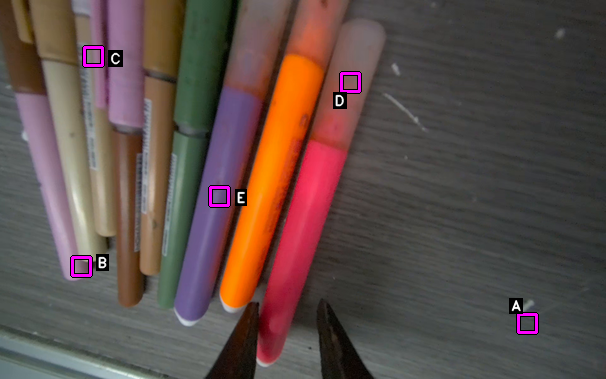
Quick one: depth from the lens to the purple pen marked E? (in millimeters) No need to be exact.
82 millimetres.
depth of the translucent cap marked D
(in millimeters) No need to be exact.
69 millimetres.
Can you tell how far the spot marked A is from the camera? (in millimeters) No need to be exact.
I'd say 94 millimetres.
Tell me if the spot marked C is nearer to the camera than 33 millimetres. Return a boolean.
false
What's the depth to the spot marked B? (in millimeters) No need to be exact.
Roughly 104 millimetres from the viewpoint.
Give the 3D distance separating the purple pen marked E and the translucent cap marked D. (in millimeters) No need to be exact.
60 millimetres or so.
